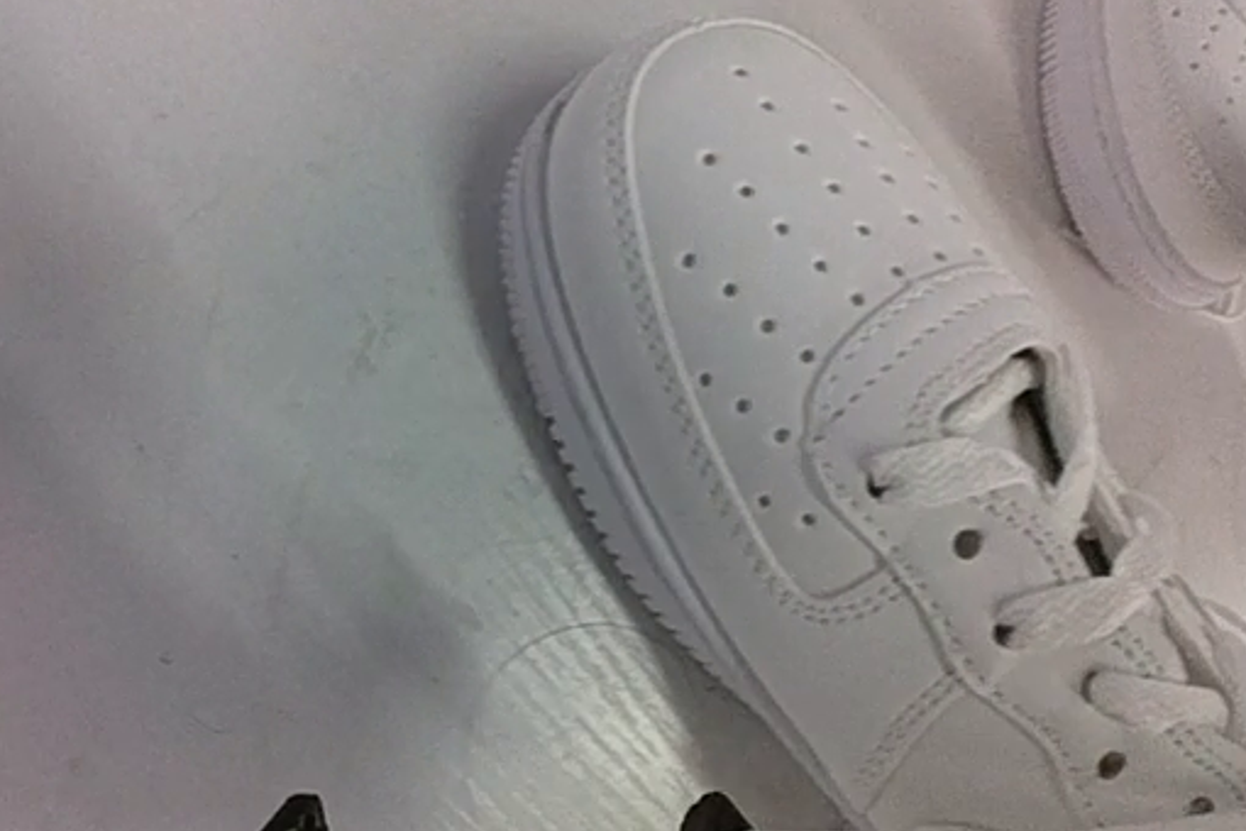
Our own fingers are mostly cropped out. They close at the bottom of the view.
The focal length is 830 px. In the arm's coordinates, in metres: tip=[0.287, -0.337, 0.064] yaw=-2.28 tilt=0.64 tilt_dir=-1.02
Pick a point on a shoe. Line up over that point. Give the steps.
Shoe: pixel (822, 421)
Spot straight below the gripper: (446, 720)
Error right in the picture ≈ 0.041 m
Error up in the picture ≈ 0.051 m
Picture right, in the arm's axes = (cos(yaw), sin(yaw)) = (cos(-2.28), sin(-2.28)) = (-0.651, -0.759)
Picture up, in the arm's axes = (-sin(yaw), cos(yaw)) = (0.759, -0.651)
Move = error right · picture right + error up · picture up = 0.041 · (-0.651, -0.759) + 0.051 · (0.759, -0.651) = (0.012, -0.064) m
New position = tip + move = (0.287, -0.337) + (0.012, -0.064) = (0.299, -0.401) m
Length of the move = √(0.012² + (-0.064)²) = 0.065 m
Lined up to begin with (within 0.02 m)? 0.065 ≥ 0.02, so no
